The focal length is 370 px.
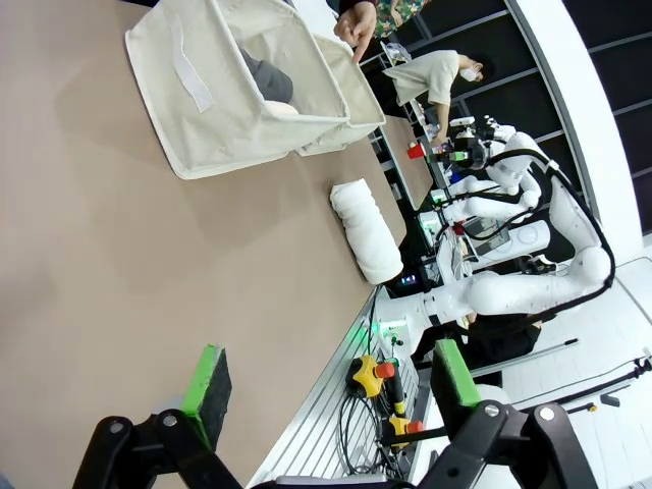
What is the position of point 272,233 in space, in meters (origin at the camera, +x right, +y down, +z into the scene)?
(-0.075, -0.023, 0.519)

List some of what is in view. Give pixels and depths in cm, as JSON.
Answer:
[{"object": "white towel", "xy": [367, 230], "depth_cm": 71.1}, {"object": "dark grey towel", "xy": [267, 76], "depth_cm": 50.3}]

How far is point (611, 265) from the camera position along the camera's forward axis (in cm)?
78.4

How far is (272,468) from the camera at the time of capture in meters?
0.533

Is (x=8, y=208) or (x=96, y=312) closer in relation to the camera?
(x=8, y=208)

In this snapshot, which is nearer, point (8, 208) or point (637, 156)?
point (8, 208)

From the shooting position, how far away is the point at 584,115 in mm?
3218

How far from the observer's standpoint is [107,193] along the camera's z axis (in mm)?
298

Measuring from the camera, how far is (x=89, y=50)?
0.304 meters

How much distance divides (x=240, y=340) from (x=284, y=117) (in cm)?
24.3

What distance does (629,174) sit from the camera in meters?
3.197

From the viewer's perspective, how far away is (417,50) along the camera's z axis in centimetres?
379.0

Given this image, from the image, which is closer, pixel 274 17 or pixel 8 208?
pixel 8 208

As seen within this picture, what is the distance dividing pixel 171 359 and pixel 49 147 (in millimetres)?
221

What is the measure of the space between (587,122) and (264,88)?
424.2 cm

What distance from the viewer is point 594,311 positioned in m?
3.158

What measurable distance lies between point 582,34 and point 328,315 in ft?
14.361

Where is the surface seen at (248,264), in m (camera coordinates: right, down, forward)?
(-0.095, 0.017, 0.447)
